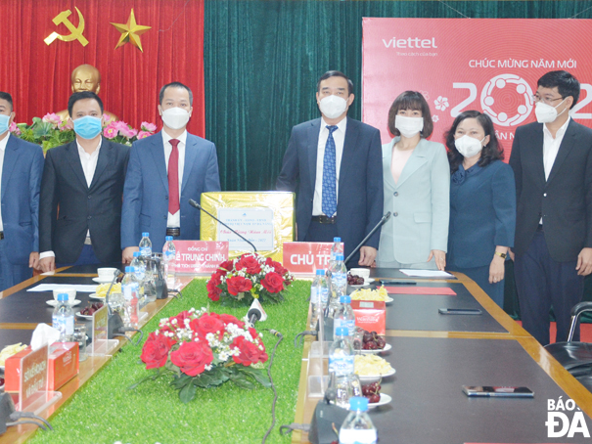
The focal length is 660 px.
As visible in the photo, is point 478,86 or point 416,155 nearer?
point 416,155

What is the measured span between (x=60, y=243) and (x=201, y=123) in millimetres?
2244

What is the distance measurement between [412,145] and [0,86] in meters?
3.80

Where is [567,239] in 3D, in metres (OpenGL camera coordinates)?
(1.49, -0.09, -3.63)

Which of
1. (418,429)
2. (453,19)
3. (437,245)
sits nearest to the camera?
(418,429)

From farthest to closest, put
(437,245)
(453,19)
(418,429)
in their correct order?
1. (453,19)
2. (437,245)
3. (418,429)

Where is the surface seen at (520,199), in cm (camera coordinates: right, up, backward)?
(128, 13, -378)

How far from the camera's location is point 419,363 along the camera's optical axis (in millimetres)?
1740

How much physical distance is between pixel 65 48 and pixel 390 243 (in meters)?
3.58

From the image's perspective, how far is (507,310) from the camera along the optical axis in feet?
17.8

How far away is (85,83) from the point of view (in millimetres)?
5350

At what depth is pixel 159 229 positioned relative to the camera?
3.58m

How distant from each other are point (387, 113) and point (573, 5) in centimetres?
181

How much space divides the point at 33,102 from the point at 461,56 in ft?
11.9

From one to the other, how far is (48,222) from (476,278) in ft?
7.73

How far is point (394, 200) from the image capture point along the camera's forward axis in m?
3.62

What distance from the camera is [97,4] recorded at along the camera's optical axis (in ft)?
18.2

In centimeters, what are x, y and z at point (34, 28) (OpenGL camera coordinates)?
(-224, 166, -561)

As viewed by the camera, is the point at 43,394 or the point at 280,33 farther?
the point at 280,33

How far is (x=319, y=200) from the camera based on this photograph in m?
3.69

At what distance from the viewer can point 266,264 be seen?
2602mm

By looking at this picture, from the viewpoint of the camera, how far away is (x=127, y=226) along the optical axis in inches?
138

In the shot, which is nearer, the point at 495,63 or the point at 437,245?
the point at 437,245
